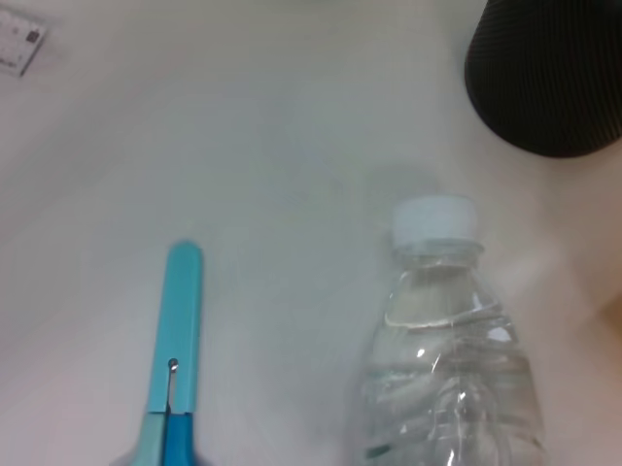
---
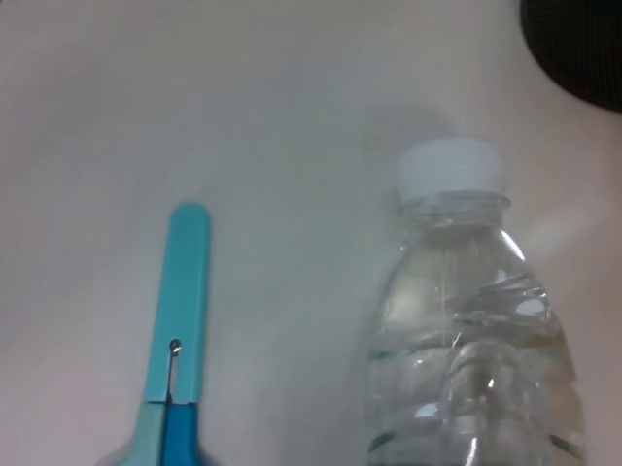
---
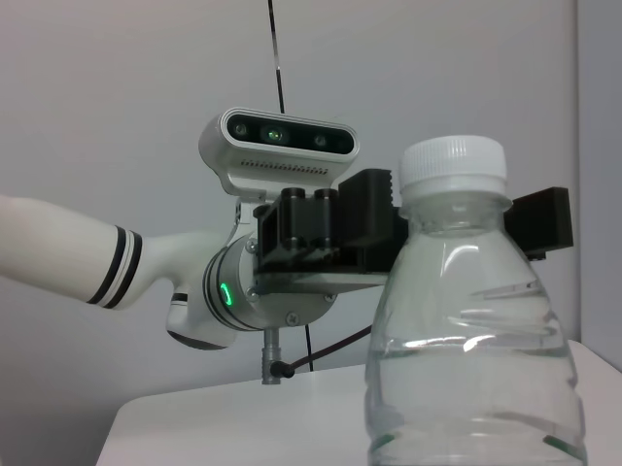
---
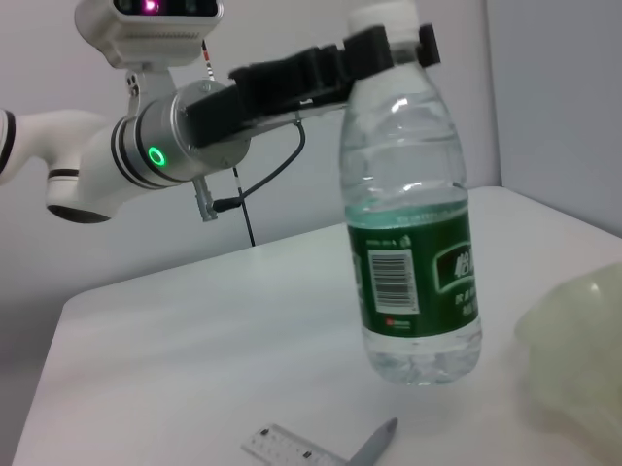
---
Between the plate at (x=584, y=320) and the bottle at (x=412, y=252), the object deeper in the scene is the plate.
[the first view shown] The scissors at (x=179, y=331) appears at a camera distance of 23.5 centimeters.
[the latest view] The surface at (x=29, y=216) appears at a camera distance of 71.0 centimeters.
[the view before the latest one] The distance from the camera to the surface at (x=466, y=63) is 70.3 centimeters.
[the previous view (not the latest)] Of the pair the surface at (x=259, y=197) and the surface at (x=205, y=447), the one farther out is the surface at (x=205, y=447).
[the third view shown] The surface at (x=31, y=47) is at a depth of 65.1 centimeters.
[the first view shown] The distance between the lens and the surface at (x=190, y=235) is 25.1 centimeters.
